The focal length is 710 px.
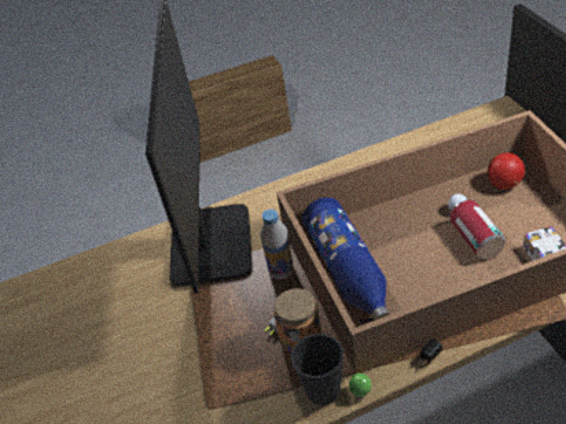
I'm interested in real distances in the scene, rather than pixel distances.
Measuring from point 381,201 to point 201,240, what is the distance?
0.400 metres

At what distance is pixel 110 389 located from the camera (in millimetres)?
1304

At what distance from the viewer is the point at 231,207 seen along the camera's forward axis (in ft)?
5.255

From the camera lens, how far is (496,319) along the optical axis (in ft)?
4.231

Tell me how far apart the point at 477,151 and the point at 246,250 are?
21.94 inches

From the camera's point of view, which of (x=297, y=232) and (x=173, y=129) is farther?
(x=297, y=232)

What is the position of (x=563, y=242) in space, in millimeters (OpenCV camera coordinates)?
(575, 61, 1405)

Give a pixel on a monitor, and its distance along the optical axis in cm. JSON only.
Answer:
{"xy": [182, 176], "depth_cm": 128.1}

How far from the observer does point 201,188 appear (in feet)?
9.122

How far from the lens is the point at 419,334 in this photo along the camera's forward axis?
4.048 feet

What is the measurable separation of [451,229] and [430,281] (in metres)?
0.153

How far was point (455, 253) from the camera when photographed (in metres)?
1.424

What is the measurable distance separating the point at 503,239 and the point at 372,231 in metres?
0.278

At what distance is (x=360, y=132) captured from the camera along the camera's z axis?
291.2 centimetres

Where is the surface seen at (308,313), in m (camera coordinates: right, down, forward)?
(0.044, 0.178, 1.236)

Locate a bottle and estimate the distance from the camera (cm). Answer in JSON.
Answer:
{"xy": [346, 257], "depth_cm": 134.0}

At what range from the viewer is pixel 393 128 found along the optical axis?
9.528 feet

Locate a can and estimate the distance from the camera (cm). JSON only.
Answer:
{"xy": [477, 229], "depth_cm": 137.9}
